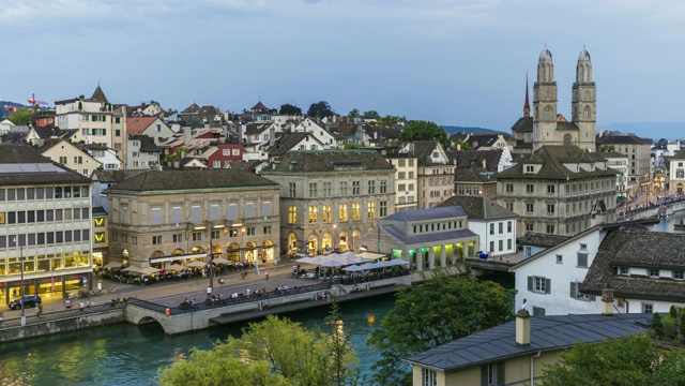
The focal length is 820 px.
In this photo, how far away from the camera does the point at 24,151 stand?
72.4 meters

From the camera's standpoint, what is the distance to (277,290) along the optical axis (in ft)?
233

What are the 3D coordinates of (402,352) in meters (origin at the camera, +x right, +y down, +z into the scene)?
(2.90, 7.62, 39.31)

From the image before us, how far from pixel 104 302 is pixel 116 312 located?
2850mm

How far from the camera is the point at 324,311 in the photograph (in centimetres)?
7200

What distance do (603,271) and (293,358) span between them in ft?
55.7

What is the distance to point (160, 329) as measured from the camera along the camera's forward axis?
63844mm

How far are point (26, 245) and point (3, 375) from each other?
63.6 ft

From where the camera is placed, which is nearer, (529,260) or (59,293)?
(529,260)

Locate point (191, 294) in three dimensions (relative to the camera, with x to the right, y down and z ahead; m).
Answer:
(-13.05, 8.72, 70.62)

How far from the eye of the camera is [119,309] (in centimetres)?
6512

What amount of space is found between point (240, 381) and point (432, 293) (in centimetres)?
1352

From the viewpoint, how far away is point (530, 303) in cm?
4916

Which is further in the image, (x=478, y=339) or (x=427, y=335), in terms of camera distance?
(x=427, y=335)

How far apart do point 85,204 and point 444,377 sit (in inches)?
2091

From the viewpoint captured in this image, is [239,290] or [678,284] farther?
[239,290]

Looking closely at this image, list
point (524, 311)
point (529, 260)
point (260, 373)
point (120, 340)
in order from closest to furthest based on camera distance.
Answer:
point (524, 311), point (260, 373), point (529, 260), point (120, 340)

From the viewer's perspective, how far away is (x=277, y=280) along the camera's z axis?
7862 cm

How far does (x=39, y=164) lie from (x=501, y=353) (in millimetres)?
54656

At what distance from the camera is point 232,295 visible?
6769 centimetres

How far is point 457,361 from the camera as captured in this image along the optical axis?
26.5 metres

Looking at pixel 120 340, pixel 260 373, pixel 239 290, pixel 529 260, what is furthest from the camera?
pixel 239 290

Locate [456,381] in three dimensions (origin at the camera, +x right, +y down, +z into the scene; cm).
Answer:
(368, 607, 2648)
